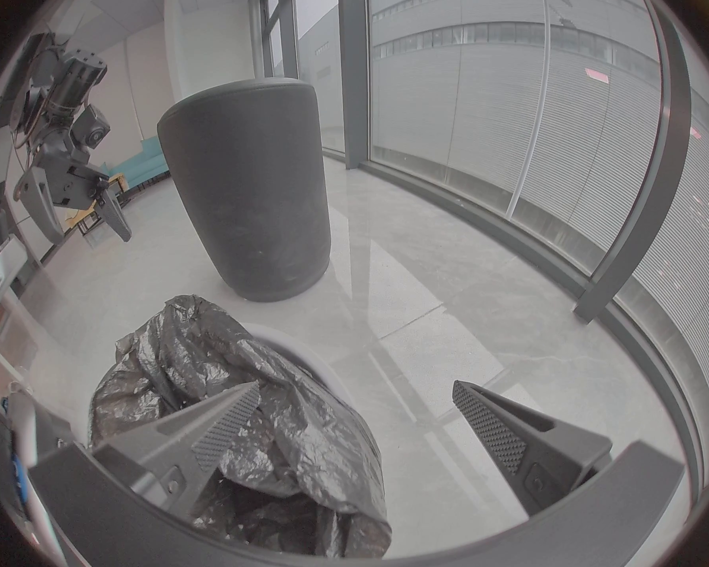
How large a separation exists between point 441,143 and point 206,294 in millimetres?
1114

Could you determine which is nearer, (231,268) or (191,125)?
(191,125)

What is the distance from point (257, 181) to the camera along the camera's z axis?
288 millimetres

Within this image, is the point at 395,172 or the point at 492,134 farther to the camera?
the point at 395,172

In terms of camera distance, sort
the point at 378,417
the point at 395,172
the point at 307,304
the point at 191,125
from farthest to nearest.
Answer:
1. the point at 395,172
2. the point at 307,304
3. the point at 378,417
4. the point at 191,125

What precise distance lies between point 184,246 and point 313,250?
2.275 ft

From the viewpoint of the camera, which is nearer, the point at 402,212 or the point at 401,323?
the point at 401,323

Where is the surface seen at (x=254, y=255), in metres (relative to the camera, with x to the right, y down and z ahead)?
(-0.198, -0.054, 0.380)

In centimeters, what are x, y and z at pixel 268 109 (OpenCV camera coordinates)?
(-12.4, -25.2, 22.9)

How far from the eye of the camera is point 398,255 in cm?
61.6

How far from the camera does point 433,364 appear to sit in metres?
0.375

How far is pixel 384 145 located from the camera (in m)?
1.129

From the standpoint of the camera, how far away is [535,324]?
416 mm

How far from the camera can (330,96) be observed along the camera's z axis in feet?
4.407

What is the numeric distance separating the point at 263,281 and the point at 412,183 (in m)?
0.895

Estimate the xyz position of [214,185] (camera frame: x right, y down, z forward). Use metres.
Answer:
(-0.224, -0.156, 0.269)

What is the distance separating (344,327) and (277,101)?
434 millimetres

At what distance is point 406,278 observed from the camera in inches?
21.54

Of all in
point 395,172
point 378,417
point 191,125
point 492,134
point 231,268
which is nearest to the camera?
point 191,125

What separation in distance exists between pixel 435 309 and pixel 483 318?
12.2 centimetres

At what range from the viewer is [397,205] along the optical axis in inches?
34.57

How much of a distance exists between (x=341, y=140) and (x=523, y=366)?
183.7 centimetres

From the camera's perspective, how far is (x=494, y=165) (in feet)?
2.083
